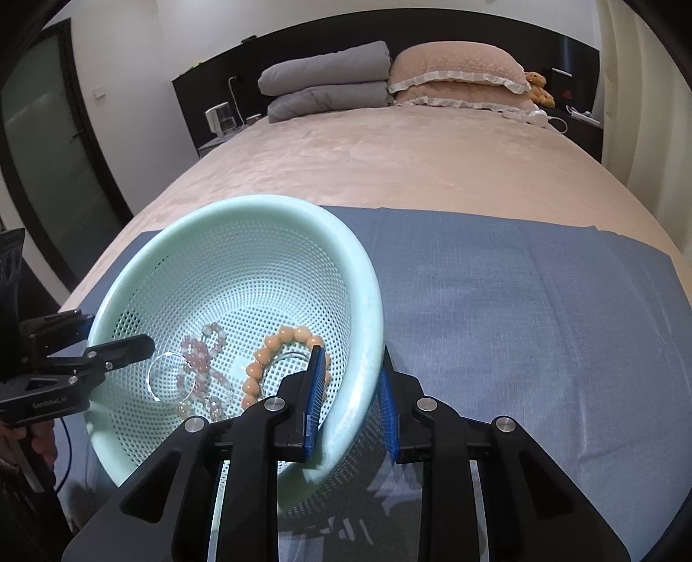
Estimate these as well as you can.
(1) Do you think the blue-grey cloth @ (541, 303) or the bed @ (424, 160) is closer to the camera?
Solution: the blue-grey cloth
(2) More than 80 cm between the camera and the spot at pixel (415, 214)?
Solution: no
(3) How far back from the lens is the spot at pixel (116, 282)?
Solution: 15.1 cm
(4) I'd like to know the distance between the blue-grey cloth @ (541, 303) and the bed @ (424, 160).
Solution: 36.7 cm
